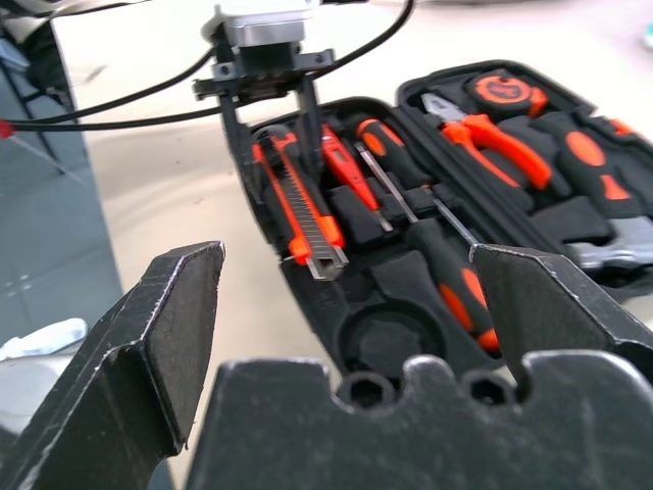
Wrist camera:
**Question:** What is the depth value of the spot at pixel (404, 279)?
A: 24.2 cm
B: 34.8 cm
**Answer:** A: 24.2 cm

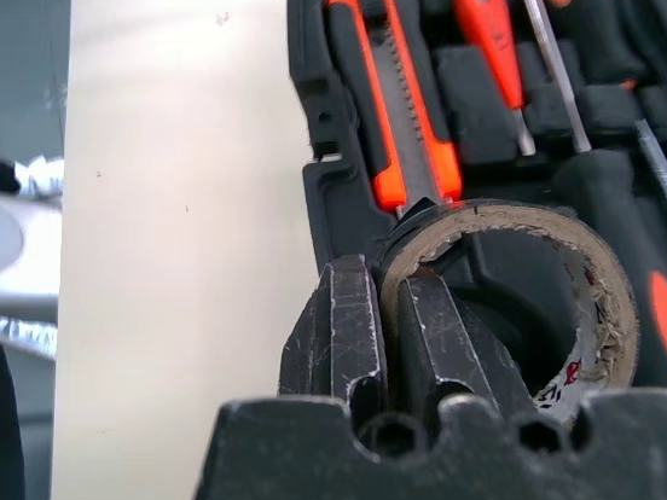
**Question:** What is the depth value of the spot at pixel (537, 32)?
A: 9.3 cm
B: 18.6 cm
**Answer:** B: 18.6 cm

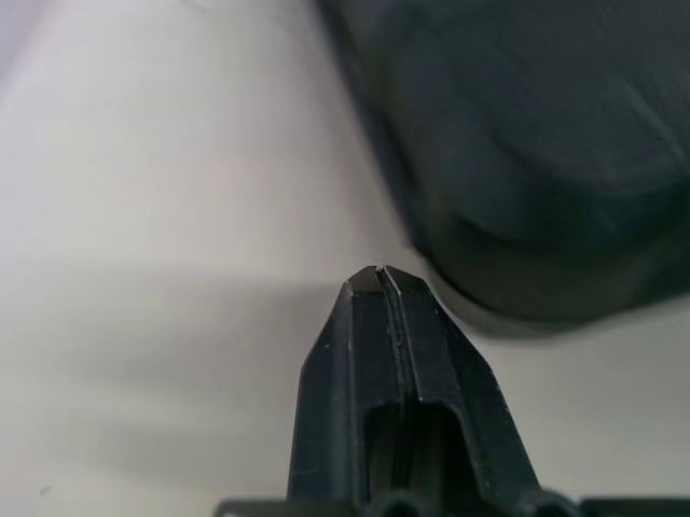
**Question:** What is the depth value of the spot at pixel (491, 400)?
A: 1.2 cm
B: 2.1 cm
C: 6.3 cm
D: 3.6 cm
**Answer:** C: 6.3 cm

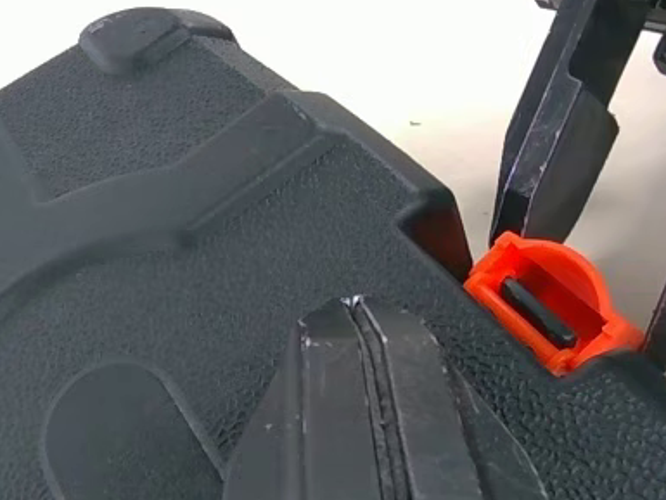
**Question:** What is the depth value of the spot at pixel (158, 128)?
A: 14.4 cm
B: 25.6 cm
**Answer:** A: 14.4 cm

